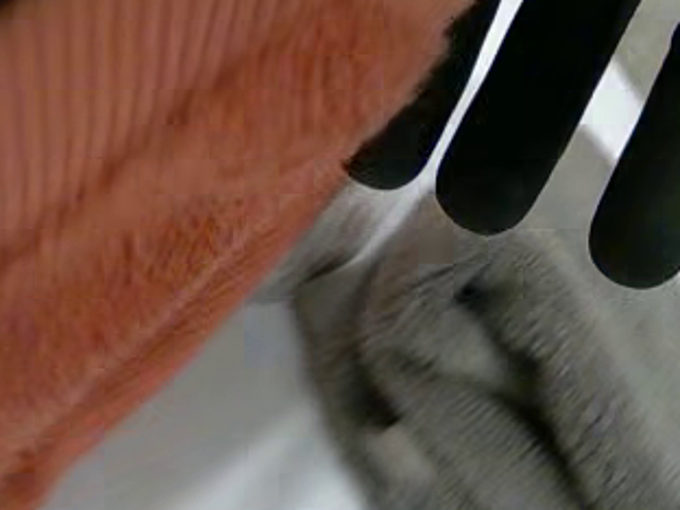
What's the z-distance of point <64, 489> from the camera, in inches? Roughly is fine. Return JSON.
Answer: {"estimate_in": 8}
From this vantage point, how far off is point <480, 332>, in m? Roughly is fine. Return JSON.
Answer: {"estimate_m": 0.21}
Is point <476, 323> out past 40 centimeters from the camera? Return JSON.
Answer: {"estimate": false}
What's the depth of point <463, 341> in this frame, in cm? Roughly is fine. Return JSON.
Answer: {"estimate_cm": 21}
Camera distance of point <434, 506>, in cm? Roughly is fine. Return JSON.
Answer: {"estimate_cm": 23}
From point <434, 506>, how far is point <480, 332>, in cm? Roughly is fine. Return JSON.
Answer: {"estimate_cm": 5}
